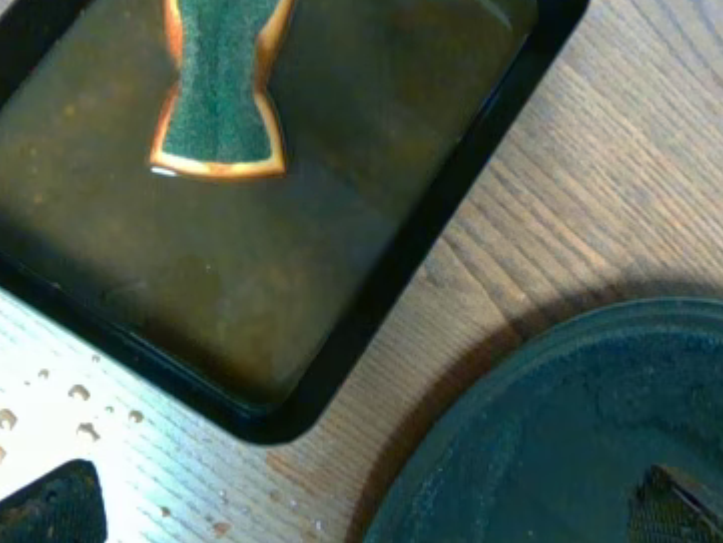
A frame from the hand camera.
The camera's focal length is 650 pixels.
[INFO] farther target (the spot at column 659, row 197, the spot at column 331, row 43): The spot at column 659, row 197.
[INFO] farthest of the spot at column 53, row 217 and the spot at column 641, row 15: The spot at column 641, row 15.
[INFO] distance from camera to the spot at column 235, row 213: 296 mm.
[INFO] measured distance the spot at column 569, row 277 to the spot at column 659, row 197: 73 mm.
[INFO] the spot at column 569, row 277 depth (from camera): 344 mm.
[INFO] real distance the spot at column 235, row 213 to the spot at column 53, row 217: 76 mm.
